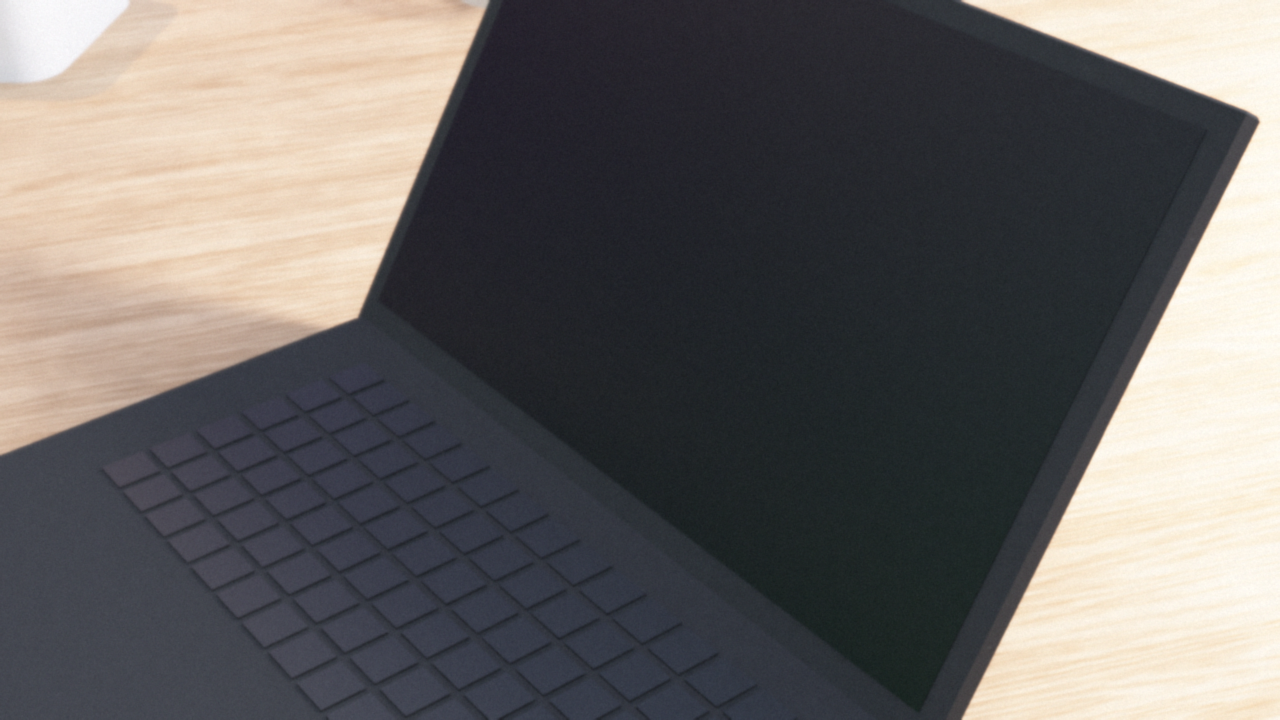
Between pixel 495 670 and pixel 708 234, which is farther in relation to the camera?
pixel 708 234

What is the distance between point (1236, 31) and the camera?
1030 millimetres

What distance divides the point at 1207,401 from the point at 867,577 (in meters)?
0.21

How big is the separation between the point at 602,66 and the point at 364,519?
0.19m

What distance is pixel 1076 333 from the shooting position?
54.8 centimetres

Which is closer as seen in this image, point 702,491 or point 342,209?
point 702,491

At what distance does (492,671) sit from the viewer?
599mm

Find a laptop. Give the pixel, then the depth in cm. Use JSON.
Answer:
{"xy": [648, 390], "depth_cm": 66.5}

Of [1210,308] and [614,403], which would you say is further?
[1210,308]

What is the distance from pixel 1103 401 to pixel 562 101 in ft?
0.88

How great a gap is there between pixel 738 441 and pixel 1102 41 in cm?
49.1

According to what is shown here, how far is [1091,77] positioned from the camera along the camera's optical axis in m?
0.56

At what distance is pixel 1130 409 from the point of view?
0.73m

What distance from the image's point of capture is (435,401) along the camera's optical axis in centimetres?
73.3

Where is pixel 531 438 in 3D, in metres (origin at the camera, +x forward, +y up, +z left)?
(0.704, -0.029, 0.040)

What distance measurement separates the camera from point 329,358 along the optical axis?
763mm

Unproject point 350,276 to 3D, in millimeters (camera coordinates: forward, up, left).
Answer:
(844, 37, 128)

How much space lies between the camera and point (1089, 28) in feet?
3.42
